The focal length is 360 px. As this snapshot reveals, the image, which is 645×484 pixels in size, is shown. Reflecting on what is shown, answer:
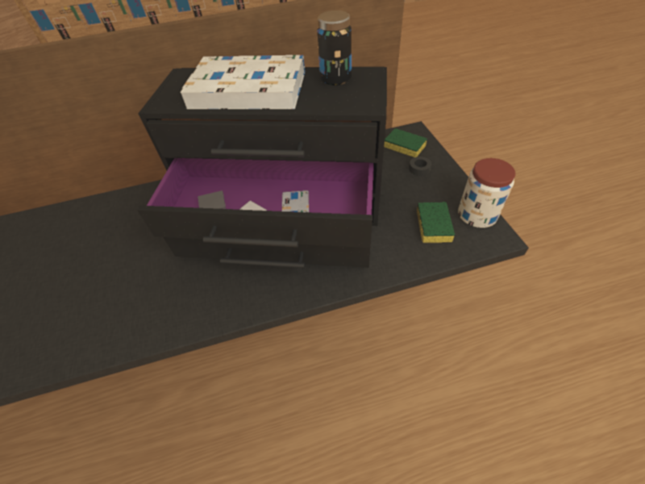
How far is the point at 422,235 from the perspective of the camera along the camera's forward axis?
79.3 centimetres

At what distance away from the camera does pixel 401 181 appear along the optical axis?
0.921 m

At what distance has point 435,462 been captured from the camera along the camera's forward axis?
1.090 m

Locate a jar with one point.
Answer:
(486, 192)

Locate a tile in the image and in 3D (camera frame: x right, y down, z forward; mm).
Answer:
(212, 200), at (-229, -86, 757)

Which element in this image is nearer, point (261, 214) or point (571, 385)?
point (261, 214)

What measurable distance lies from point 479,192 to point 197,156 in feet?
1.862

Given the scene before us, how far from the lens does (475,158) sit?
77.34 inches

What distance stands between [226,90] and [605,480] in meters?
1.415

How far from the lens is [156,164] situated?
1.183 meters

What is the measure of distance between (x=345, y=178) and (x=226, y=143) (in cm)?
25.2

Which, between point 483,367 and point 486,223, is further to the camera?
point 483,367

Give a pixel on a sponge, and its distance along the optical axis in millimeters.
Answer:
(434, 222), 792 millimeters

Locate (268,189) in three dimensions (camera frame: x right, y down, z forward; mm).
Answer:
(-114, -111, 777)

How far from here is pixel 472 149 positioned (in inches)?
79.29

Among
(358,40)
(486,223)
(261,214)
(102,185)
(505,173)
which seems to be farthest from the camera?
(102,185)

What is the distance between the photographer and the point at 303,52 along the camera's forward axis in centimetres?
105.2

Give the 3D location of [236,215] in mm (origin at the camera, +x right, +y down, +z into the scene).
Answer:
(-150, -46, 636)

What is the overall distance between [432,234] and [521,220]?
112.8 cm

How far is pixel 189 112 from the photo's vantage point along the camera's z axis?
2.165 feet
